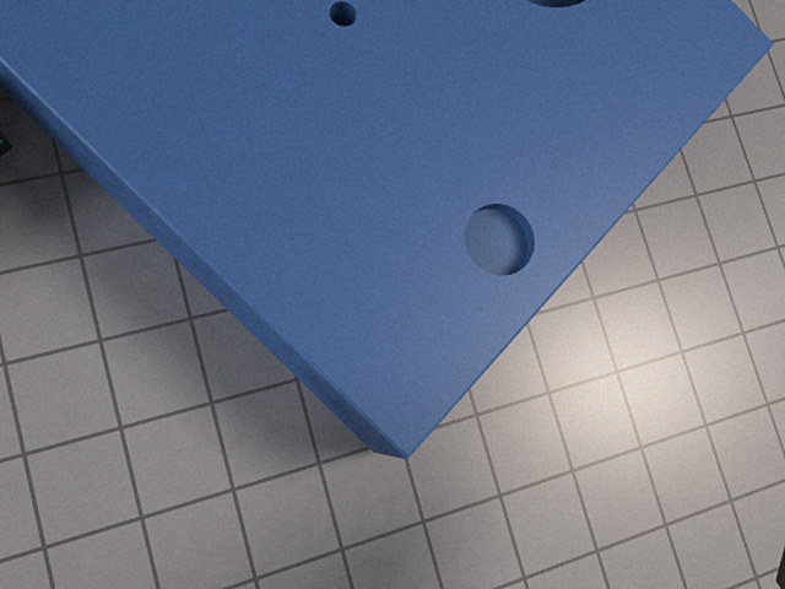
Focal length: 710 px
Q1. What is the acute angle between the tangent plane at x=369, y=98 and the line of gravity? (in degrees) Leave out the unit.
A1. 90

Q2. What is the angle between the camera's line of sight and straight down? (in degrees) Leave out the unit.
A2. 16

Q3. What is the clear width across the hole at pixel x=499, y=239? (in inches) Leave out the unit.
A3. 0.5

